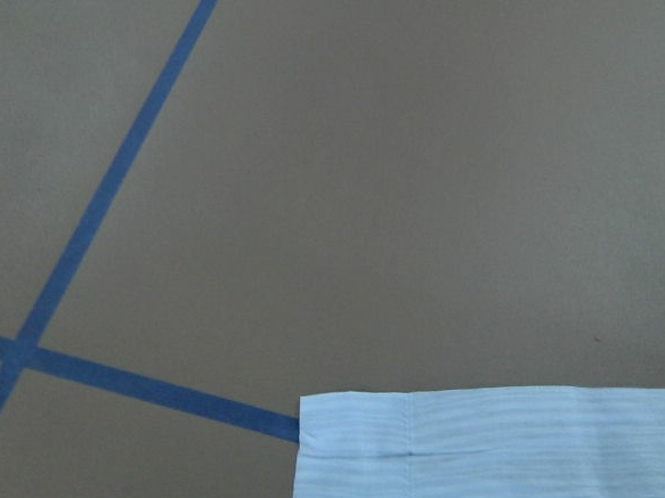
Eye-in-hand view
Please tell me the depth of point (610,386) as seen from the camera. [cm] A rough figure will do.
25 cm
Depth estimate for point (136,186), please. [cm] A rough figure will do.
27 cm
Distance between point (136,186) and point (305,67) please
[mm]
121 mm
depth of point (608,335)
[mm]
260 mm
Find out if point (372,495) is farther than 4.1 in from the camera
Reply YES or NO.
YES
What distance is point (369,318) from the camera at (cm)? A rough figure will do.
25 cm
